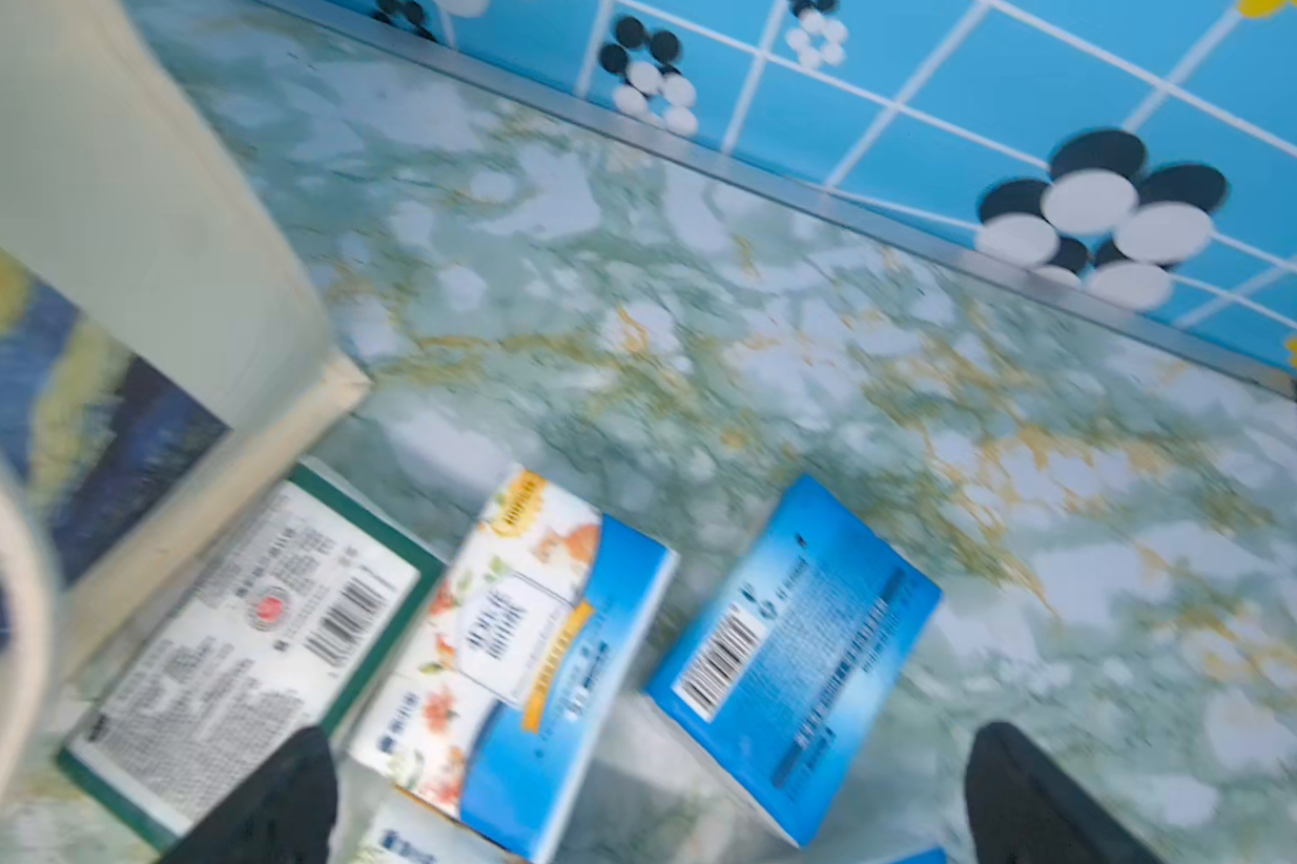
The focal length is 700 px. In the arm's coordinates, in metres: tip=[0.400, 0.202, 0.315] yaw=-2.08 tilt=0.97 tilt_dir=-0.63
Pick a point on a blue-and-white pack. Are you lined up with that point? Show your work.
Blue-and-white pack: at (776, 681)
Going straight down, the gripper lands at: (538, 766)
Error right in the picture ~ 0.107 m
Error up in the picture ~ 0.034 m
Picture right, in the arm's axes = (cos(yaw), sin(yaw)) = (cos(-2.08), sin(-2.08)) = (-0.487, -0.873)
Picture up, in the arm's axes = (-sin(yaw), cos(yaw)) = (0.873, -0.487)
Move = error right * picture right + error up * picture up = 0.107 * (-0.487, -0.873) + 0.034 * (0.873, -0.487) = (-0.022, -0.110) m
Target = tip + move = (0.400, 0.202) + (-0.022, -0.110) = (0.378, 0.092) m
Length of the move = sqrt((-0.022)**2 + (-0.110)**2) = 0.112 m
Lined up (within 0.02 m)? 0.112 >= 0.02, so no
